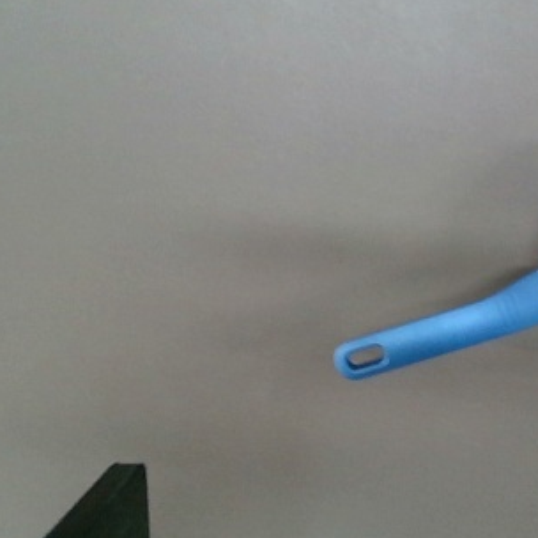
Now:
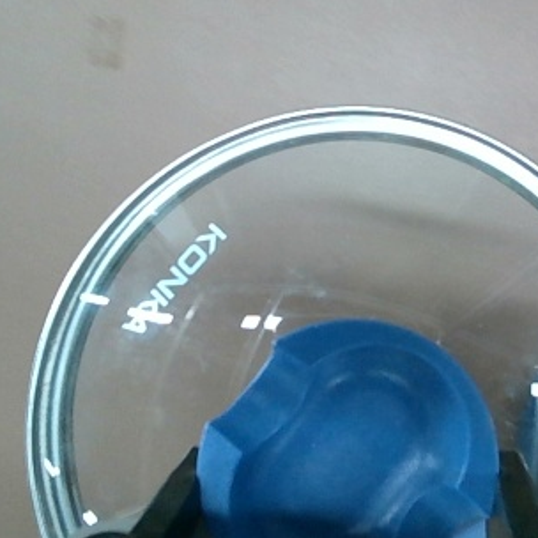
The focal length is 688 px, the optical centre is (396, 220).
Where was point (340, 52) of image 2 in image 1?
out of view
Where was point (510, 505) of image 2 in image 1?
on the gripper
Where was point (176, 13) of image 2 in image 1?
out of view
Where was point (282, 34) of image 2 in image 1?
out of view
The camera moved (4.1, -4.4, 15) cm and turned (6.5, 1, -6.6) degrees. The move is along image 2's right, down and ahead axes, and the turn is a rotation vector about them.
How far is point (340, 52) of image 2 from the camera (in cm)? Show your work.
In image 1: out of view, so can't triangulate
Depth: about 40.2 cm
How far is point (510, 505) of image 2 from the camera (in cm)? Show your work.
In image 1: it moves with the camera, so can't triangulate
Depth: about 13.1 cm
